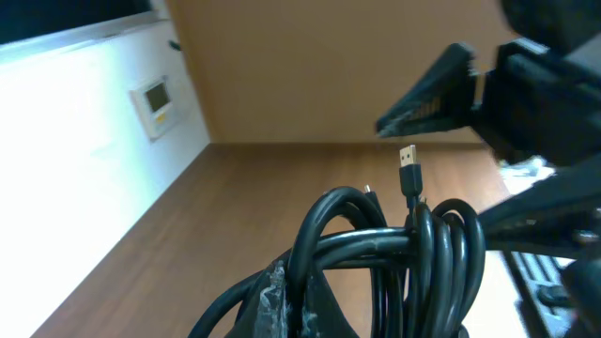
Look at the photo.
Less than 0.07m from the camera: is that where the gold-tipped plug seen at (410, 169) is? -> No.
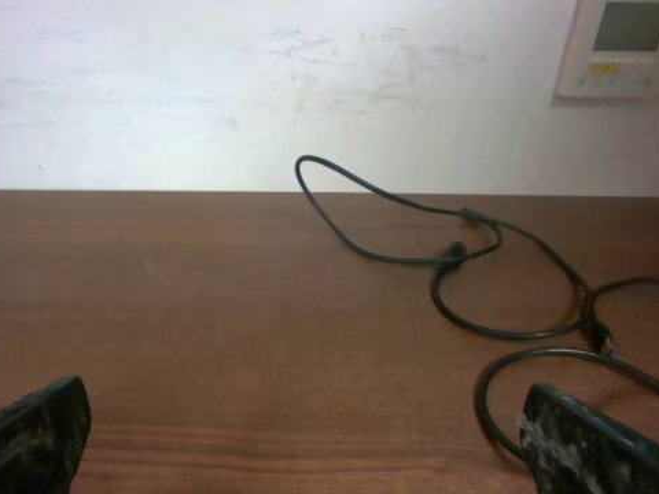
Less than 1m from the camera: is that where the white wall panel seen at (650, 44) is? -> Yes.
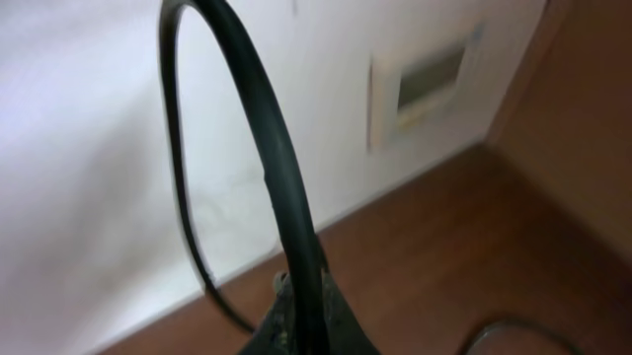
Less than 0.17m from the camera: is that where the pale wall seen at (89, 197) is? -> No.
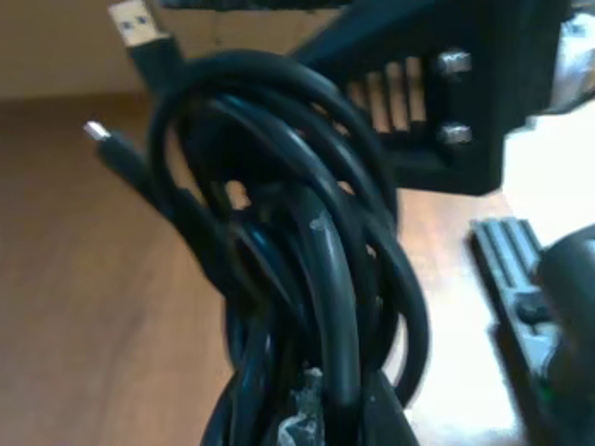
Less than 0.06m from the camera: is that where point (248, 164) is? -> No.
